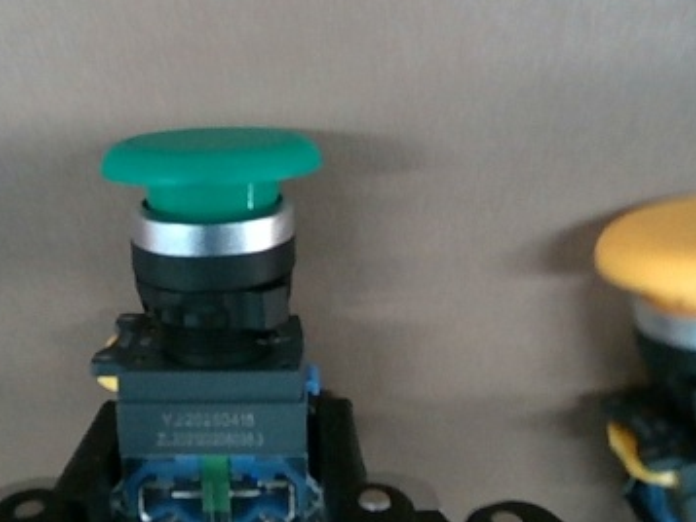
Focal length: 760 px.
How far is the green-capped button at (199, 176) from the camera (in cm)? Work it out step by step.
Physical size ≈ 3.5 cm
Endpoints: (104, 176), (299, 176)
Size in the image = 299 - 104 = 195 px
Depth = focal length * physical size / size in the image = 760 * 3.5 / 195 = 13.6 cm
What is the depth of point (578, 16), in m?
0.148
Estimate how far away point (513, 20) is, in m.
0.149
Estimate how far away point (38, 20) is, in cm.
15.5
